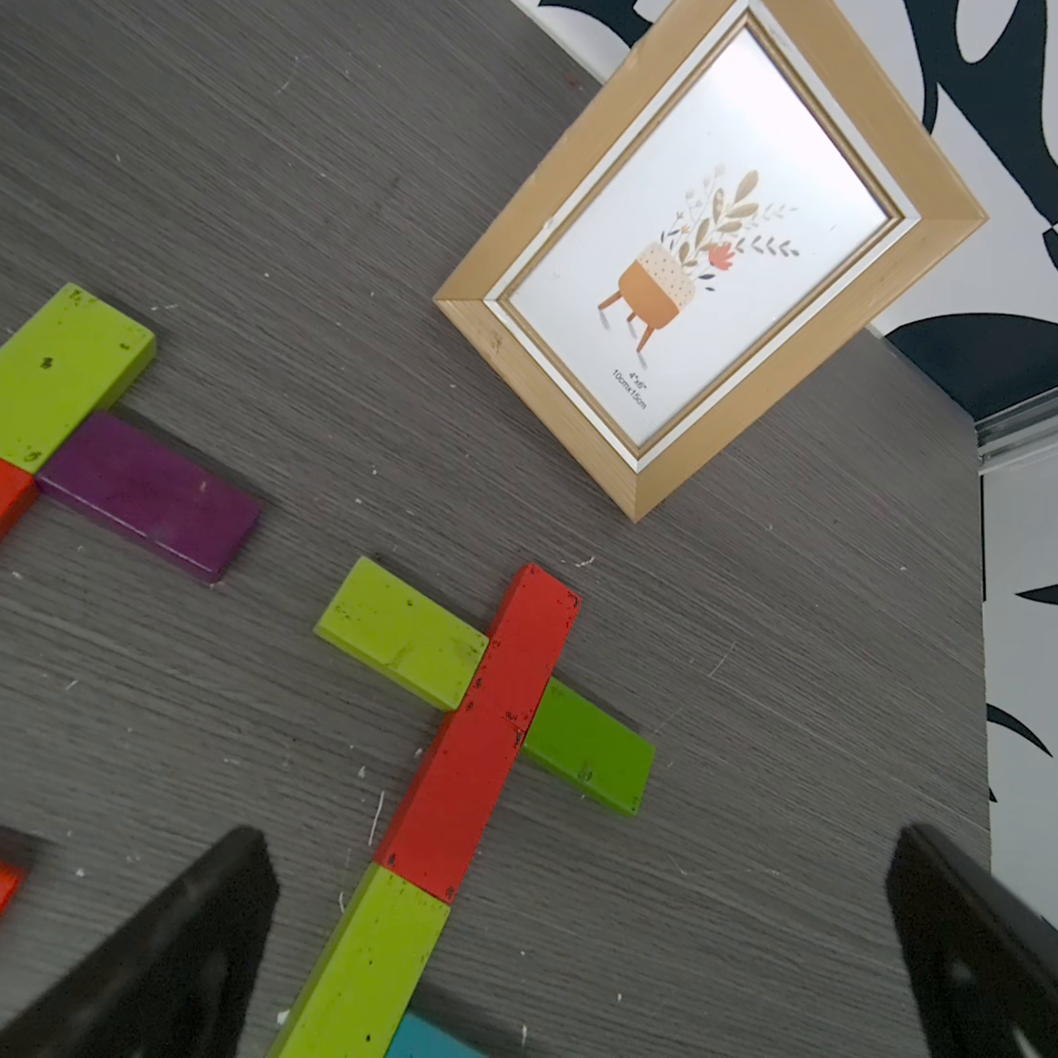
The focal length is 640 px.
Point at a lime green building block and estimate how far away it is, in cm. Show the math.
Pixel: (363, 980)
Endpoints: (320, 959), (406, 1006)
Size in pixels = √((406 - 320)² + (1006 - 959)²) = 98 px
True size ≈ 3.1 cm
Depth = focal length × true size / size in pixels = 640 × 3.1 / 98 = 20.2 cm
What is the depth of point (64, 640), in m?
0.201
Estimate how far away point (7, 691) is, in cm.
19.1
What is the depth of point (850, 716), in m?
0.374
